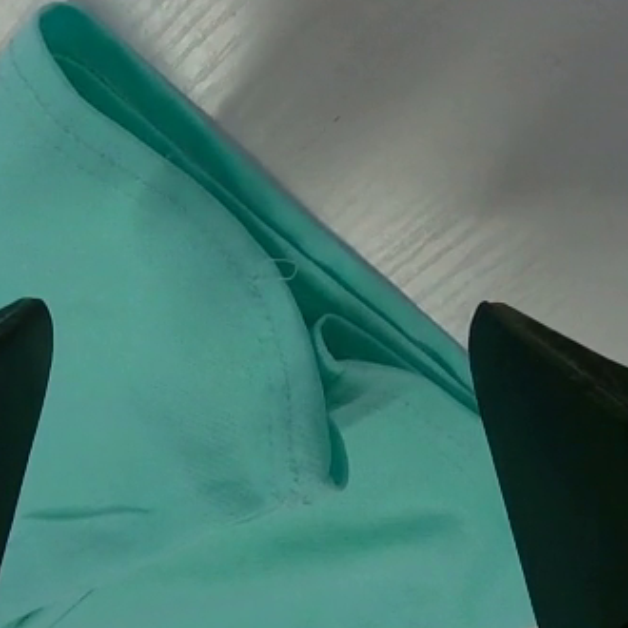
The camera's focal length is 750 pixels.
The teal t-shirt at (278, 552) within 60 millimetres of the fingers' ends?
No.

